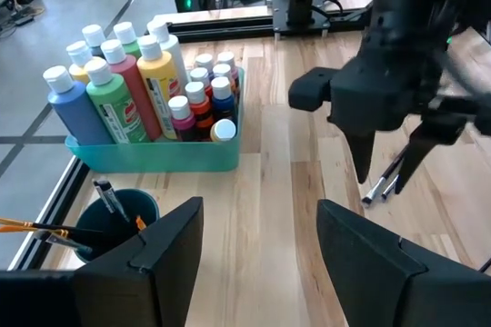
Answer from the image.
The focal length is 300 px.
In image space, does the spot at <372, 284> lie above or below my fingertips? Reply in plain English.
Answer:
In the image, the spot at <372, 284> is below the fingertips.
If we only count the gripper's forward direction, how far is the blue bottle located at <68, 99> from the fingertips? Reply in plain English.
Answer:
The axial distance from the jaws to the blue bottle located at <68, 99> is 10.8 in.
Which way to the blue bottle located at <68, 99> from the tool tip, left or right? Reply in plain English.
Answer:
Horizontally, the blue bottle located at <68, 99> is offset from the gripper to the left.
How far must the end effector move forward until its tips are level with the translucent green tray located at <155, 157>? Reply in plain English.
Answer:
The axial distance from the jaws to the translucent green tray located at <155, 157> is 12.1 in.
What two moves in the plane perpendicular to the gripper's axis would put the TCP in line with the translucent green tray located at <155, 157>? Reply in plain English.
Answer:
The in-plane displacement from the gripper axis to the translucent green tray located at <155, 157> amounts to 5.0 in left and 3.1 in down.
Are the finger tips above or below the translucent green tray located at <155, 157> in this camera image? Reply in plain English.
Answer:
The finger tips appear below the translucent green tray located at <155, 157> in the camera image.
